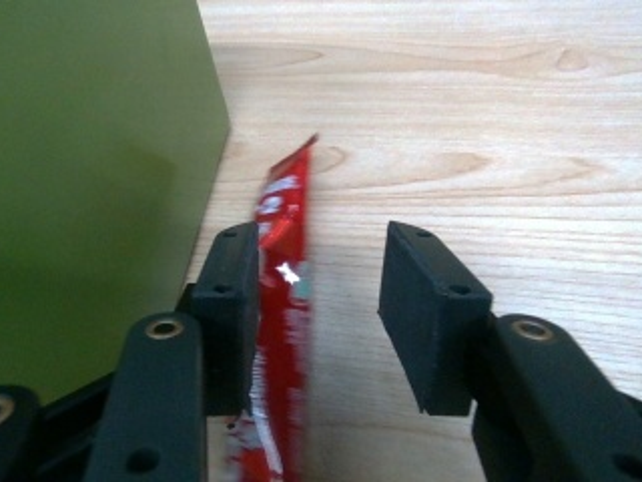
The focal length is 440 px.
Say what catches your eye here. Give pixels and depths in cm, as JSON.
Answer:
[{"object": "green lid", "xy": [25, 219], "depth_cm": 7.0}, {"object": "red sachet", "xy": [285, 302], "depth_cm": 10.2}]

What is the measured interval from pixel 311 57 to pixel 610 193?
13.4 cm

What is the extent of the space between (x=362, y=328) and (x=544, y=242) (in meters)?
0.066

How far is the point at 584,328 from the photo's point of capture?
5.14 inches

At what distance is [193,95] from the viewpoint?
0.457ft

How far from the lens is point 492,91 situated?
0.187 m

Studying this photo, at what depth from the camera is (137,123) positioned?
0.105 metres

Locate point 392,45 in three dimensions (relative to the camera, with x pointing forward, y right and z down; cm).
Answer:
(20.8, 3.3, -9.2)

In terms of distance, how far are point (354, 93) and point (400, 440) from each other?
0.455 feet

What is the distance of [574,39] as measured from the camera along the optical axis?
0.661 feet

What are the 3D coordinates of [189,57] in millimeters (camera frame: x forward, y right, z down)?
(134, -42, -58)

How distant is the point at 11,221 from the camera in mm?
67

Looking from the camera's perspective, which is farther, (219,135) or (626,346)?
(219,135)

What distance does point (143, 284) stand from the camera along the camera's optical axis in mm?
106

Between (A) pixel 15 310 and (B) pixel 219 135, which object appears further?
(B) pixel 219 135

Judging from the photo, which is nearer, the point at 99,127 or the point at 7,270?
the point at 7,270

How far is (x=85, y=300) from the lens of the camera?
89 mm
